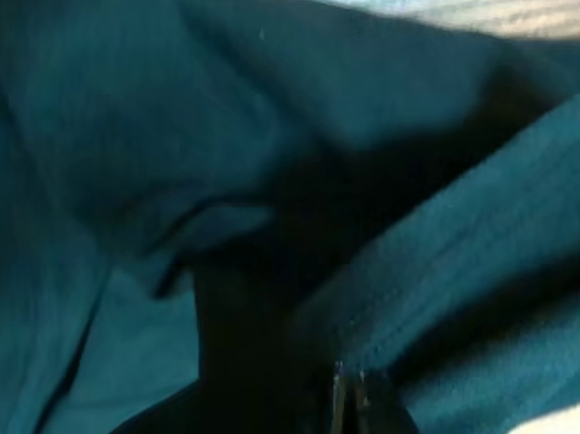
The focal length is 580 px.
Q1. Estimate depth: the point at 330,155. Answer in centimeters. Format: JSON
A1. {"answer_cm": 21.4}

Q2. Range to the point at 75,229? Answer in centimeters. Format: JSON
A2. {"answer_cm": 20.4}

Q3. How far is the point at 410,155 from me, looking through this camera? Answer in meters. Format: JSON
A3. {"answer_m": 0.222}

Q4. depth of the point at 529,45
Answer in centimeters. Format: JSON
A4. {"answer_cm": 22.4}

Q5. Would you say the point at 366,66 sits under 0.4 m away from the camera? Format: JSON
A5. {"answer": true}

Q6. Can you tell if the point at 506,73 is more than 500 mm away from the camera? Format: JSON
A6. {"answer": false}

